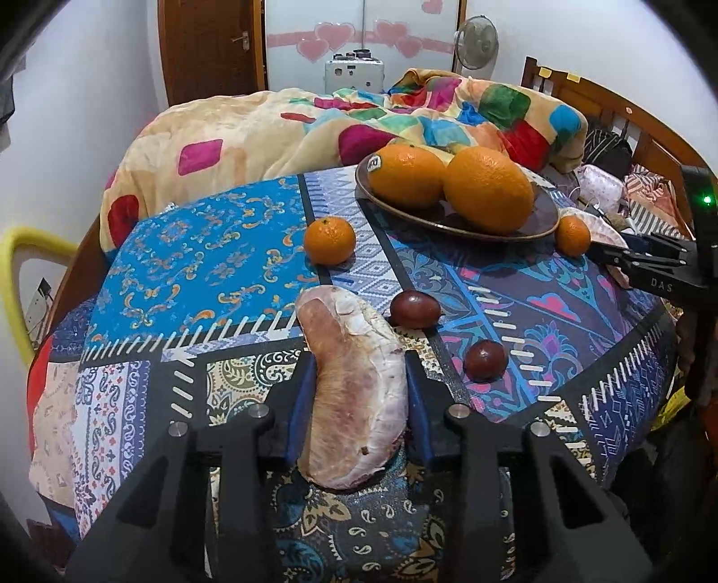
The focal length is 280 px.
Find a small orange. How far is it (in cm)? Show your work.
Position in the image: (330, 239)
Opposite edges: (303, 241), (355, 241)
Apparent size = 355 - 303 = 52 px
Physical size ≈ 3.3 cm
Distance = focal length · physical size / apparent size = 280 · 3.3 / 52 = 17.8 cm
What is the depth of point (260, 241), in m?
0.197
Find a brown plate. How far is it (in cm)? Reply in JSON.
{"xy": [542, 227], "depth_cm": 18.6}
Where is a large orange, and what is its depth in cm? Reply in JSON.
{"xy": [487, 189], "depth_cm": 14.8}
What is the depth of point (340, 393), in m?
0.105
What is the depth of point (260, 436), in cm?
6.8
